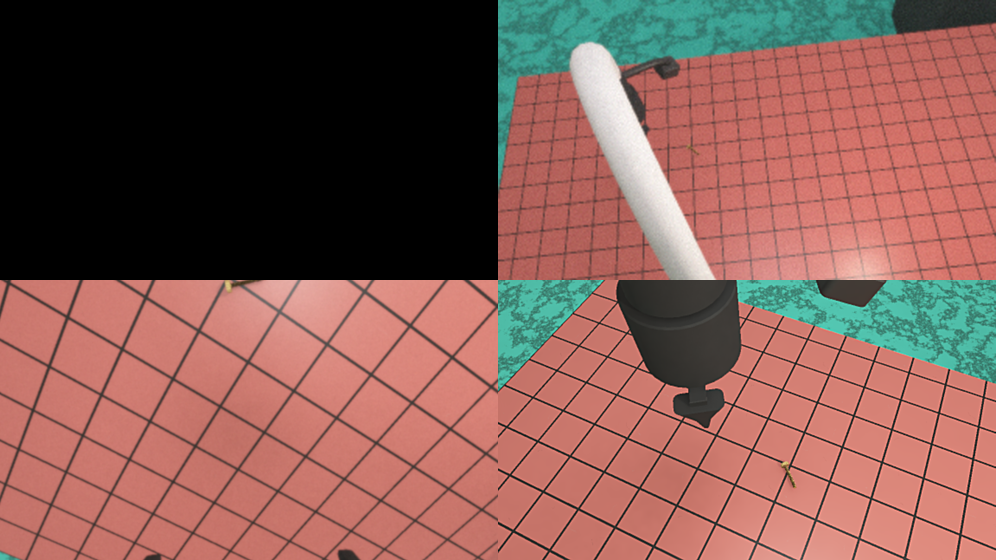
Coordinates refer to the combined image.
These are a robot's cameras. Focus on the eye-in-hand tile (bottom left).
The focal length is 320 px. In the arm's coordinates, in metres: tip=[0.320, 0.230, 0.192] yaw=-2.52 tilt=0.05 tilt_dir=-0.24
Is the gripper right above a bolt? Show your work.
Bolt: pixel (242, 282)
Where the gripper would land: (254, 382)
Offset right in the picture ≈ -0.009 m
Offset up in the picture ≈ 0.100 m
Picture right, in the arm's axes = (cos(yaw), sin(yaw)) = (cos(-2.52), sin(-2.52)) = (-0.813, -0.582)
Picture up, in the arm's axes = (-sin(yaw), cos(yaw)) = (0.582, -0.813)
Move = offset right · picture right + offset up · picture up = -0.009 · (-0.813, -0.582) + 0.100 · (0.582, -0.813) = (0.066, -0.076) m
New position = tip + move = (0.320, 0.230) + (0.066, -0.076) = (0.386, 0.154) m
Length of the move = √(0.066² + (-0.076)²) = 0.101 m
Lined up (within 0.02 m)? 0.101 ≥ 0.02, so no
